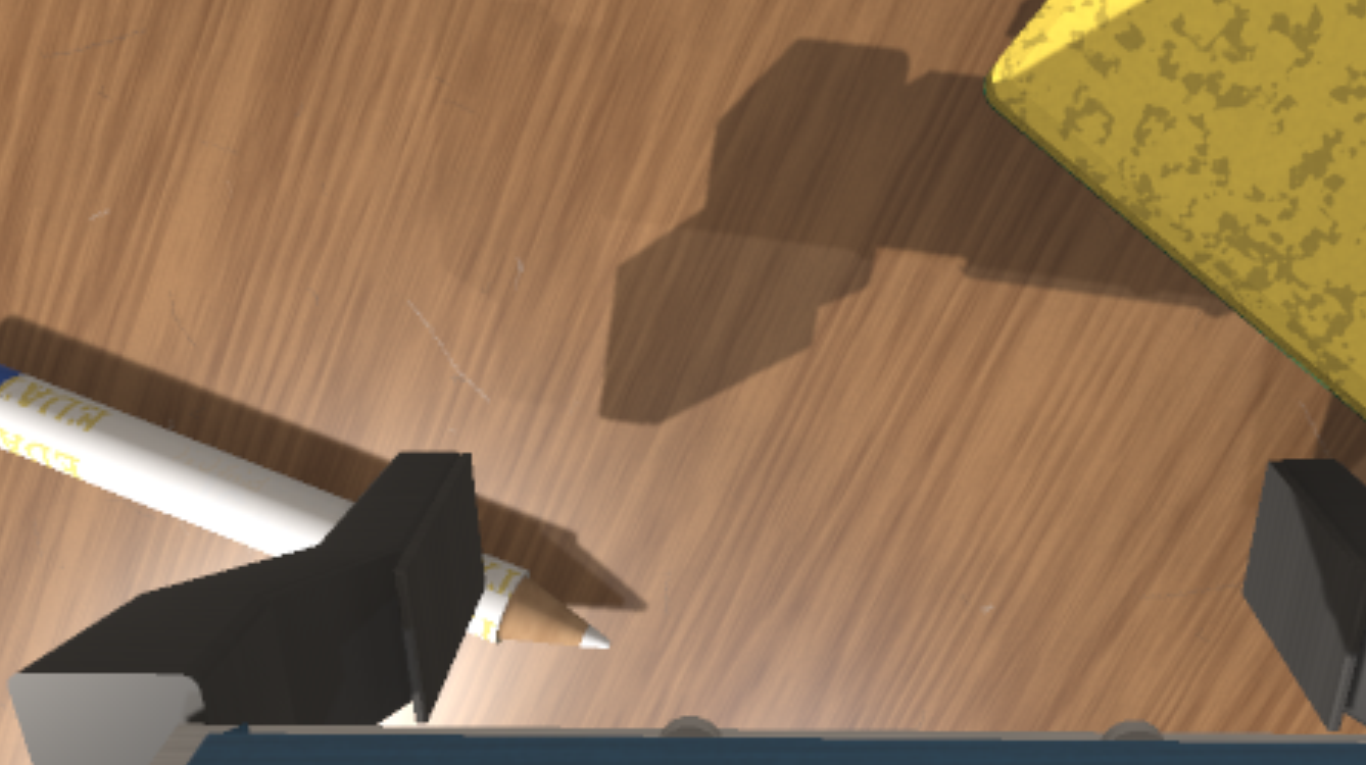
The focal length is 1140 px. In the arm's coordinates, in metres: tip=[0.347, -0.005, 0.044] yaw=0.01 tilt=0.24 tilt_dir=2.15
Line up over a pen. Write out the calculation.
Pen: pixel (197, 481)
Going straight down, the gripper lands at: (875, 478)
Gap right in the picture ~ -0.093 m
Gap up in the picture ~ -0.001 m
Picture right, in the arm's axes = (cos(yaw), sin(yaw)) = (cos(0.01), sin(0.01)) = (1.000, 0.010)
Picture up, in the arm's axes = (-sin(yaw), cos(yaw)) = (-0.010, 1.000)
Move = gap right * picture right + gap up * picture up = -0.093 * (1.000, 0.010) + (-0.001) * (-0.010, 1.000) = (-0.093, -0.002) m
Goal = tip + move = (0.347, -0.005) + (-0.093, -0.002) = (0.254, -0.007) m
Distance to move = sqrt((-0.093)**2 + (-0.002)**2) = 0.093 m
Already lined up (within 0.02 m)? 0.093 >= 0.02, so no
